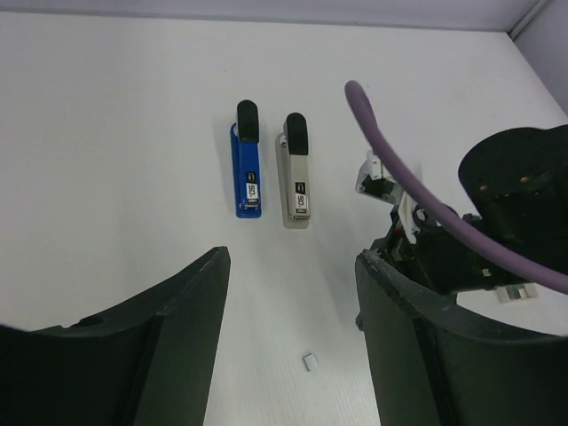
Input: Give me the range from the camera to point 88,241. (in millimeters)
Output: 389
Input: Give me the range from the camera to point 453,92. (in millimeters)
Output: 665
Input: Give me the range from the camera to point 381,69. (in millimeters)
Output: 647
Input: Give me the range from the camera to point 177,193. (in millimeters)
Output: 440
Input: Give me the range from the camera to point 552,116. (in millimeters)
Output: 704
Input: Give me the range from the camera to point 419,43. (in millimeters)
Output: 714
